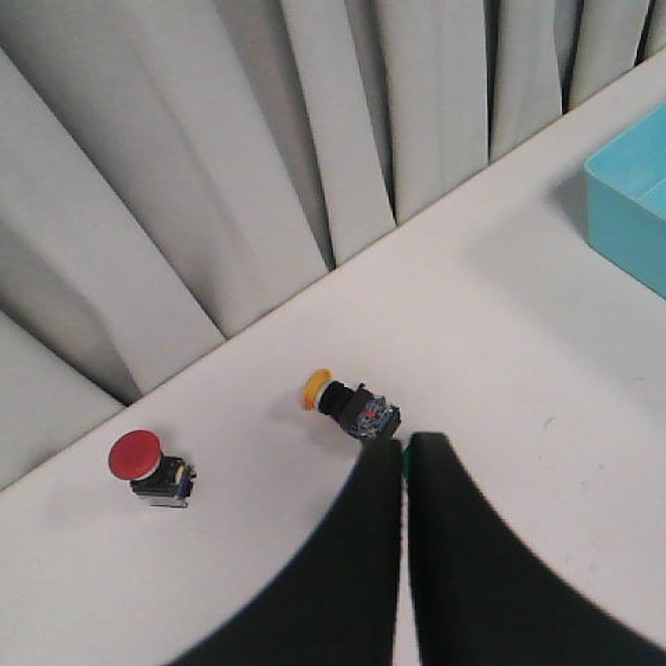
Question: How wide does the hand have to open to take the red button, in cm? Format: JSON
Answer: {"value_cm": 3.6}

